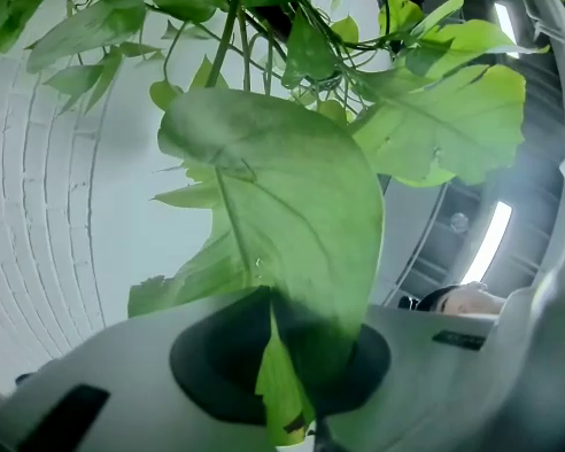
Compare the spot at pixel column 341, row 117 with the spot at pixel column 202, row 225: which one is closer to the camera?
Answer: spot at pixel column 341, row 117
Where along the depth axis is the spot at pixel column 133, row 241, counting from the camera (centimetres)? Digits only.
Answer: 45.1
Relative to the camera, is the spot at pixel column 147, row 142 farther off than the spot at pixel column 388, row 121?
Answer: yes
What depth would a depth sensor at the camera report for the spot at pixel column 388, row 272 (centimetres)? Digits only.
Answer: 178.8
